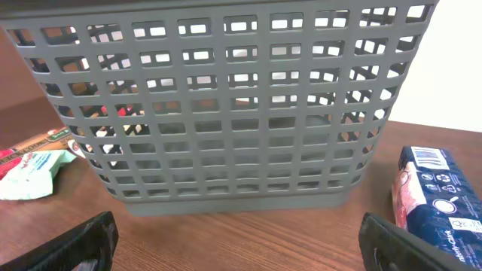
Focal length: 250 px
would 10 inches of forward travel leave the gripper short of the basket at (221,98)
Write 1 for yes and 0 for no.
0

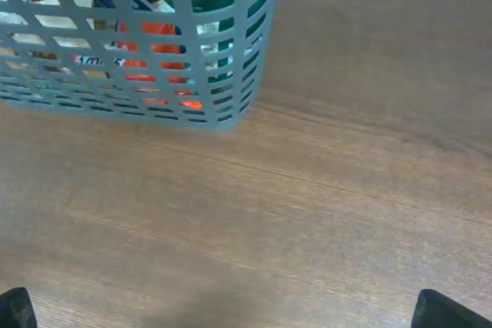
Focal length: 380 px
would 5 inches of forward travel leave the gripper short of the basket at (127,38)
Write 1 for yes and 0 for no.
1

